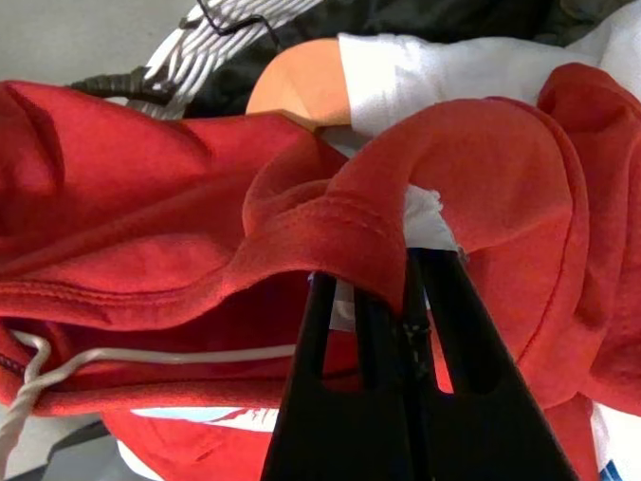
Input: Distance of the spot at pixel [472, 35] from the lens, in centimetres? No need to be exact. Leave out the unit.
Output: 30
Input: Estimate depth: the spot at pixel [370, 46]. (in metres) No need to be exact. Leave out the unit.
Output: 0.28
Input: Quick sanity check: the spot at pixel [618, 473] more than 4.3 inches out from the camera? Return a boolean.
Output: true
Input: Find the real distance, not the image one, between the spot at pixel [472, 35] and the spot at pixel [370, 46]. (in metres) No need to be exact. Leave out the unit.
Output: 0.06
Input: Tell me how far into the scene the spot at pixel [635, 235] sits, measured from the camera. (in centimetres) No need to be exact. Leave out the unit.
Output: 19
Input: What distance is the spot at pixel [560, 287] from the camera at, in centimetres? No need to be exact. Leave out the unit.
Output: 16
